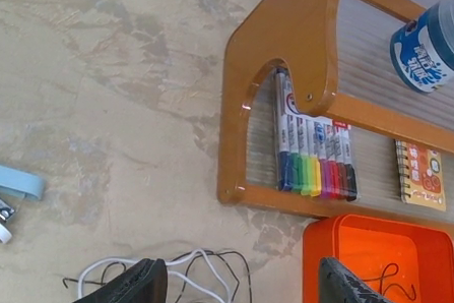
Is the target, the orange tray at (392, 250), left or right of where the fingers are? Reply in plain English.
Confirmed: right.
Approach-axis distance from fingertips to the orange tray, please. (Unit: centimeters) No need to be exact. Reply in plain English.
Roughly 24 centimetres ahead of the tips.
